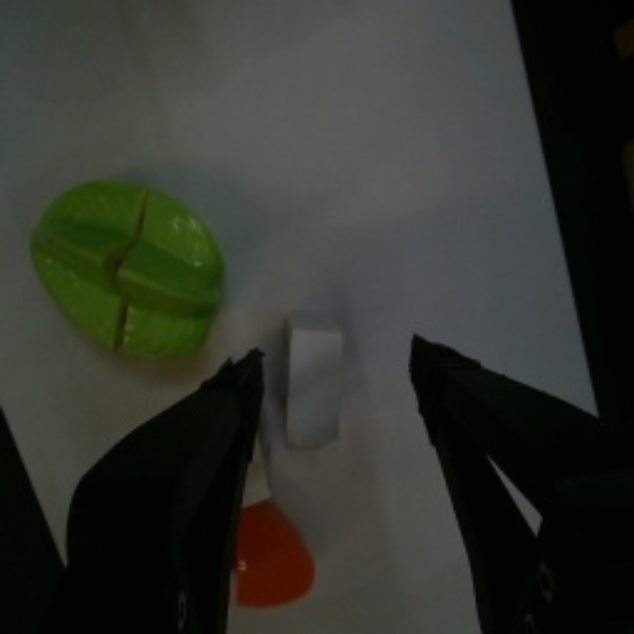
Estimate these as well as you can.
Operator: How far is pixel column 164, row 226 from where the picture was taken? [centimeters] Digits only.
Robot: 14.6
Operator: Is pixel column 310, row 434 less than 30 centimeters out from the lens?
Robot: Yes.
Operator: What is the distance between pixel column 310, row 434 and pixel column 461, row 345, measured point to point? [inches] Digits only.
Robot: 3.3
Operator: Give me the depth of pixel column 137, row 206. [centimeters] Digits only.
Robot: 14.4
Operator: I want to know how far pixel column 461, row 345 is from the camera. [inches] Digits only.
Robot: 7.5
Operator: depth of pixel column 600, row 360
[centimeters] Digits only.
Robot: 20.1
